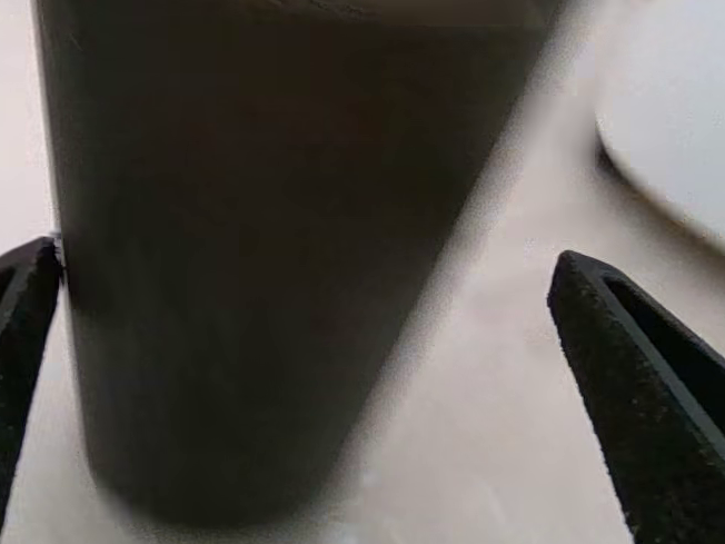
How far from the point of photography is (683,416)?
9.9 centimetres

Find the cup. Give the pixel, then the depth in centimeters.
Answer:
(260, 215), 10.3 centimeters

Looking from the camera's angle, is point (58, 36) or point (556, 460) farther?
point (556, 460)

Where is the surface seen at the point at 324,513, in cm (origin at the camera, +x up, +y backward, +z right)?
(-5.7, -17.1, -0.9)

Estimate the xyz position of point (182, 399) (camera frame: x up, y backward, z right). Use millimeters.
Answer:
(-23, -129, -33)

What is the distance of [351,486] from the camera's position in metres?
0.180

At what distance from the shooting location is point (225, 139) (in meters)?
0.095

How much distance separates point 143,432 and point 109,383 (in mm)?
12

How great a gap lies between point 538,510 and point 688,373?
0.090 meters

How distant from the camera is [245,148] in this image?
96 millimetres

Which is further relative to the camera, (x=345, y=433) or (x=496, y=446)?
(x=496, y=446)

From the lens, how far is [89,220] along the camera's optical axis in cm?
11.4

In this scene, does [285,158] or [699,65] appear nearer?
[285,158]

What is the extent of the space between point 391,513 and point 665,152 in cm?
18.0

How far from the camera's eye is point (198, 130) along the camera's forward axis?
0.095 metres

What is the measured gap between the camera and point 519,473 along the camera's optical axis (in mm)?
198

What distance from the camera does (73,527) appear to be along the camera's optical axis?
0.149 m

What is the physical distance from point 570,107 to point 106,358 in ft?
1.080
